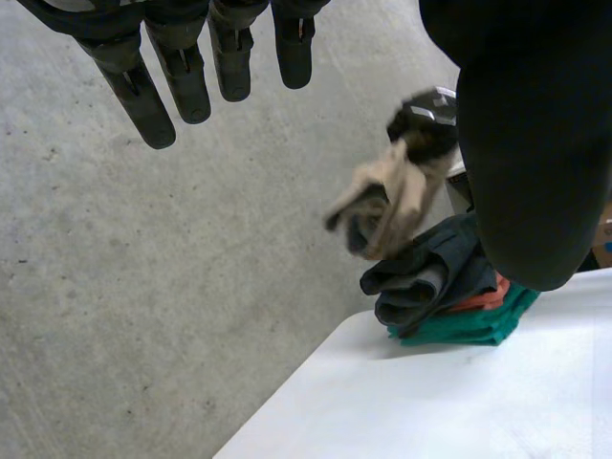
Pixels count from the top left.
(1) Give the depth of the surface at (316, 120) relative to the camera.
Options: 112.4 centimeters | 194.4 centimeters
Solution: 112.4 centimeters
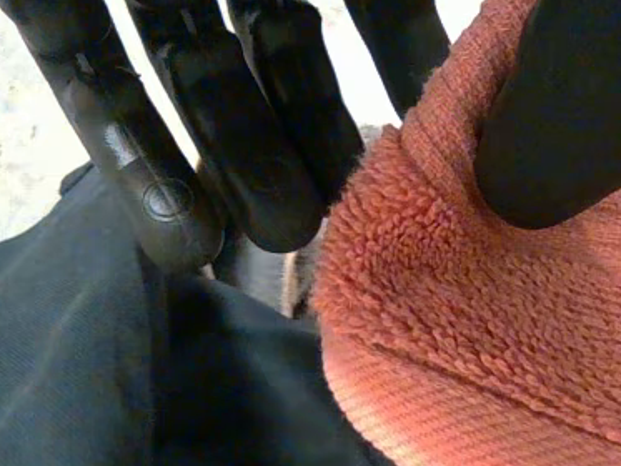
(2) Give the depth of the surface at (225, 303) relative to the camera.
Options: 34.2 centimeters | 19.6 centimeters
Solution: 19.6 centimeters
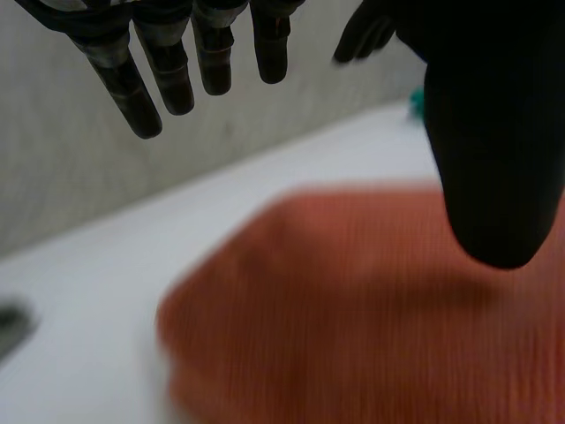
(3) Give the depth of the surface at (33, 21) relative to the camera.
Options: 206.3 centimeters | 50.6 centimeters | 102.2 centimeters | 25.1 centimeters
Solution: 50.6 centimeters
